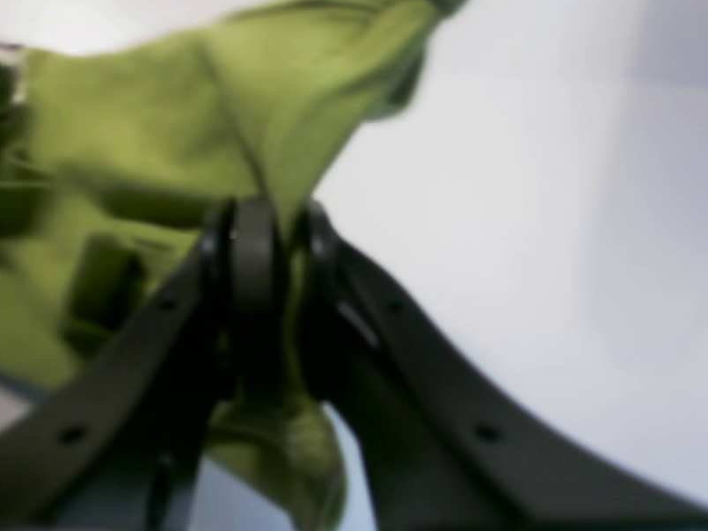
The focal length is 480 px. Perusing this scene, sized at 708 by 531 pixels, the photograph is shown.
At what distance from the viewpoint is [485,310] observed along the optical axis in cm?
25.7

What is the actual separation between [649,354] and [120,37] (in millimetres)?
320

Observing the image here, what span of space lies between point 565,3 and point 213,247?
1.019 ft

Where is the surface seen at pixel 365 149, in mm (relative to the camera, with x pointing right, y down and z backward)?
(5, -60, -256)

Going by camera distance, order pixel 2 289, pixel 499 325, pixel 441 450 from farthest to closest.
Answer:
pixel 499 325 → pixel 2 289 → pixel 441 450

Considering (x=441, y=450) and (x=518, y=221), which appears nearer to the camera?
(x=441, y=450)

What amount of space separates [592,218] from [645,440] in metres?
0.118

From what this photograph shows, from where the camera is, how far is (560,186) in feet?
0.937

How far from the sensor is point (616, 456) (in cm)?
26.1

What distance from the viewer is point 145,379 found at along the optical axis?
0.209ft

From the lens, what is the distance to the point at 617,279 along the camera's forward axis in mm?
283

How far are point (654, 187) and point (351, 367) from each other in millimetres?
283

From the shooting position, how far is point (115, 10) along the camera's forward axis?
0.230 meters

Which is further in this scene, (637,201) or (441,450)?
(637,201)

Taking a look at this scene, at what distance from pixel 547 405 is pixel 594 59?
8.13 inches

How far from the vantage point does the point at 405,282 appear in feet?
0.811

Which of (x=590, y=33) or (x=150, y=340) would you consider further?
(x=590, y=33)

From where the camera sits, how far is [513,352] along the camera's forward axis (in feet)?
0.841

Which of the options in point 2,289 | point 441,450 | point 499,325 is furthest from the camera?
point 499,325

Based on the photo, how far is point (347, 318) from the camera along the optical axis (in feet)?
0.282

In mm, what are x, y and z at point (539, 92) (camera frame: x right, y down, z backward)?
(104, -99, -295)

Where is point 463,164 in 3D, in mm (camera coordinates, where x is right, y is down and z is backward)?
(57, -54, -271)

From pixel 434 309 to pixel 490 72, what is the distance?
14.2 centimetres
